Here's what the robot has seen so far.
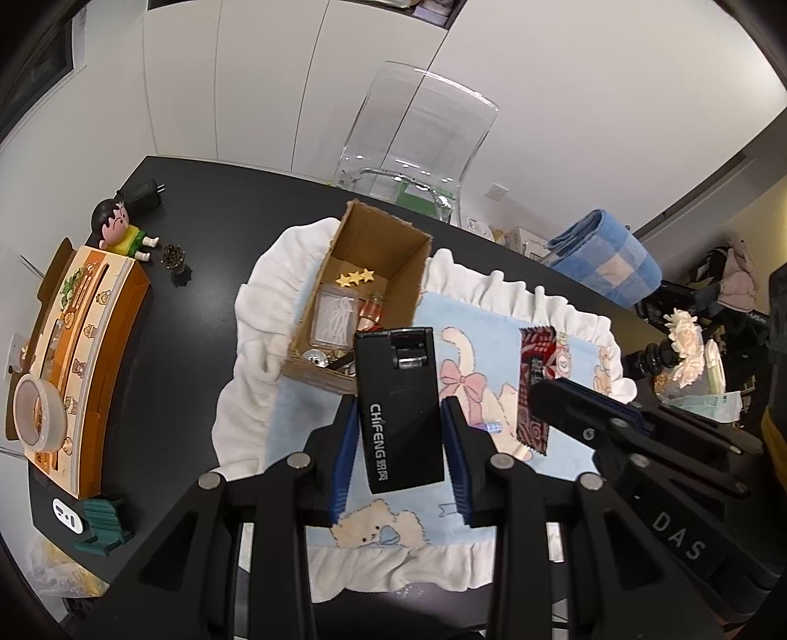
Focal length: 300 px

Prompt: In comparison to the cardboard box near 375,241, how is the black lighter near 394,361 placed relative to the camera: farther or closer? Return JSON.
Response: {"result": "closer"}

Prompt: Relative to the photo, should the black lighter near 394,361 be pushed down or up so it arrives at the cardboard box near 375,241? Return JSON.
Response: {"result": "up"}

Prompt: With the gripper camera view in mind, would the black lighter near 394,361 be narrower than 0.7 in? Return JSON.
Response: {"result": false}

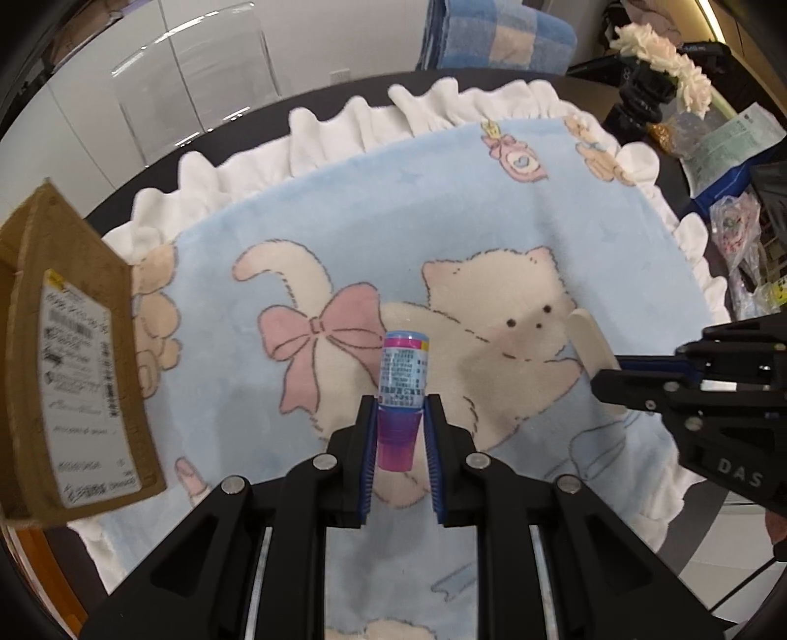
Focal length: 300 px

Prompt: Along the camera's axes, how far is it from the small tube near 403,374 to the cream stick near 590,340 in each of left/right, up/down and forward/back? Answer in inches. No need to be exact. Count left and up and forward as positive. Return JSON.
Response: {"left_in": -4, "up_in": 0, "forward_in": 1}

